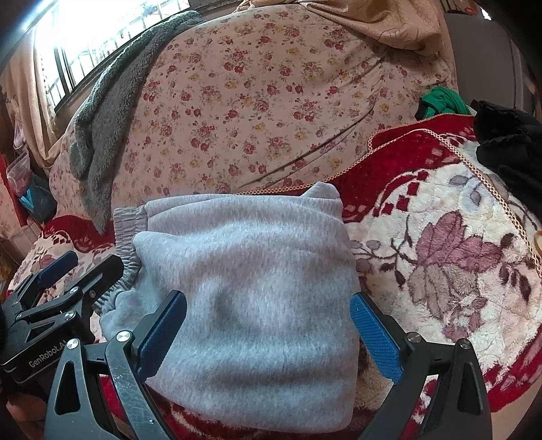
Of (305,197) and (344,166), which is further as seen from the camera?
(344,166)

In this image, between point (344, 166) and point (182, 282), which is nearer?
point (182, 282)

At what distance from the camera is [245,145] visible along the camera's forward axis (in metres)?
0.442

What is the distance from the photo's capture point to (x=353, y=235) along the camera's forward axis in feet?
1.067

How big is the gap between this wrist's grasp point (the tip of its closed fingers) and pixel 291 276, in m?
0.032

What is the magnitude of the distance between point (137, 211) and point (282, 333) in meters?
0.207

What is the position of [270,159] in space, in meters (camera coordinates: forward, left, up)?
(0.441, -0.006, 0.160)

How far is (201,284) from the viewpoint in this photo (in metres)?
0.152

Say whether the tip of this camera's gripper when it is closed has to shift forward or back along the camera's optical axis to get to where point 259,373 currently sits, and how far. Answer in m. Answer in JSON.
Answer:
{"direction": "back", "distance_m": 0.021}

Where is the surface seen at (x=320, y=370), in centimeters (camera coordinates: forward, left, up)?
(11.2, -3.4, -9.1)

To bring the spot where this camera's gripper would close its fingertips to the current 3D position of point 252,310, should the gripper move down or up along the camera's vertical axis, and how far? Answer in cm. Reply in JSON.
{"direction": "down", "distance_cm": 2.1}

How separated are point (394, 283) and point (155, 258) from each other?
0.933 ft

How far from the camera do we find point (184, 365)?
0.362ft

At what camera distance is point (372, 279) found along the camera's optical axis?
0.813 ft

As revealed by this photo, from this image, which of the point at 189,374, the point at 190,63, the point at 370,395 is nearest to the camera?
the point at 189,374

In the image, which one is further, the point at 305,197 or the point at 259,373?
the point at 305,197

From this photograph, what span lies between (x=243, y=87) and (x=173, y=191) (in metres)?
0.315

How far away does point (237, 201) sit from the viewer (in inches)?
7.96

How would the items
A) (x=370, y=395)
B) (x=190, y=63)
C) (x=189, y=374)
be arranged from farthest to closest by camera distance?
(x=190, y=63) > (x=370, y=395) > (x=189, y=374)

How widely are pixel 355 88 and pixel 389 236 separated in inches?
14.33

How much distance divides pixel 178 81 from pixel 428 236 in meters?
0.631

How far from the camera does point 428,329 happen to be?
0.565 ft

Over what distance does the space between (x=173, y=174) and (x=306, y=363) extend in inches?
20.01

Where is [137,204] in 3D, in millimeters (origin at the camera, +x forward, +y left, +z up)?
(512, 376, 79)

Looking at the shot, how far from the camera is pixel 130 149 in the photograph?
0.485 m

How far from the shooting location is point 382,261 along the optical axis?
0.270 metres

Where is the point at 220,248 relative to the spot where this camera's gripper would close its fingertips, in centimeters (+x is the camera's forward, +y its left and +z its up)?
(3.3, 3.9, 2.4)
